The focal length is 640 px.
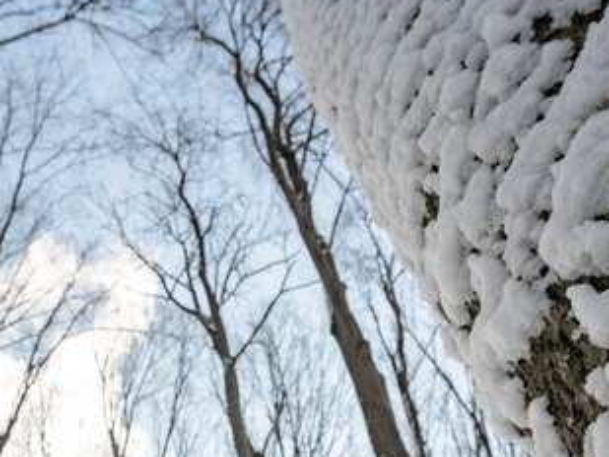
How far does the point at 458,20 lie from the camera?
3.65 ft

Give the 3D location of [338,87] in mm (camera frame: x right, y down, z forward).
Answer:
(90, -343, 1612)

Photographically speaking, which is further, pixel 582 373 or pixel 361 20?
pixel 361 20

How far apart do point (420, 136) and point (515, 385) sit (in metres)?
0.45

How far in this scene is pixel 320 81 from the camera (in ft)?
5.99

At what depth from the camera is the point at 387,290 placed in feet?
22.6

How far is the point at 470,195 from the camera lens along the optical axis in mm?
915

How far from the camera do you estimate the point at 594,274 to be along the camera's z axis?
26.6 inches

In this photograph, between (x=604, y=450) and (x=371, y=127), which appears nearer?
(x=604, y=450)

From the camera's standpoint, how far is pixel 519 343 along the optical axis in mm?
812

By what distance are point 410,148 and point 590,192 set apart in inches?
18.5

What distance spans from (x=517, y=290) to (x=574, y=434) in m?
0.20

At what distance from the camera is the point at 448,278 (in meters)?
1.00

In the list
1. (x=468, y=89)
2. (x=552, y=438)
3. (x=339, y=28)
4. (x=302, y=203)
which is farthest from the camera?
(x=302, y=203)

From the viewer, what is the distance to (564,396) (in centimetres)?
75

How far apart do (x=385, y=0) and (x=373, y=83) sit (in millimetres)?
204

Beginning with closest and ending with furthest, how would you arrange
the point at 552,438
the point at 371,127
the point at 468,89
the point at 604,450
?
the point at 604,450, the point at 552,438, the point at 468,89, the point at 371,127

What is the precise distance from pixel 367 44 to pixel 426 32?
0.81ft

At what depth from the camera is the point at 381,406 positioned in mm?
4089

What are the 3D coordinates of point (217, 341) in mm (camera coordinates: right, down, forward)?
(-885, 1207, 6810)

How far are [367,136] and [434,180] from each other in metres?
0.40

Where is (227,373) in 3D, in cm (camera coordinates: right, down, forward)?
(-73, 144, 632)

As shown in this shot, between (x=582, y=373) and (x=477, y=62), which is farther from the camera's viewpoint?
(x=477, y=62)
